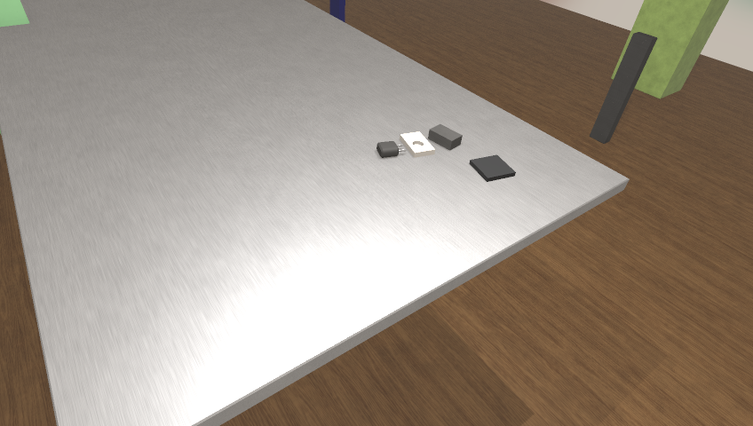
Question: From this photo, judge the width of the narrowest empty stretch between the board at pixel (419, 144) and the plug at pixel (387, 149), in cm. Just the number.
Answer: 1

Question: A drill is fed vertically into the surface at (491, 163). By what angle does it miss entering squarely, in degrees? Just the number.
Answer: 0

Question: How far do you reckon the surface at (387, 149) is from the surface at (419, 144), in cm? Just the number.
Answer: 9

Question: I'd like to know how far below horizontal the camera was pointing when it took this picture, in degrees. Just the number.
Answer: 40

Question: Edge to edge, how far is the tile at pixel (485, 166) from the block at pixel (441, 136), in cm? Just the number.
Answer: 5

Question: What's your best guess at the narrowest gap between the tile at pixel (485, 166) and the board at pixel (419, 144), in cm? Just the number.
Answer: 7

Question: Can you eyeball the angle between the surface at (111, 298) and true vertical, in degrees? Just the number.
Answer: 90

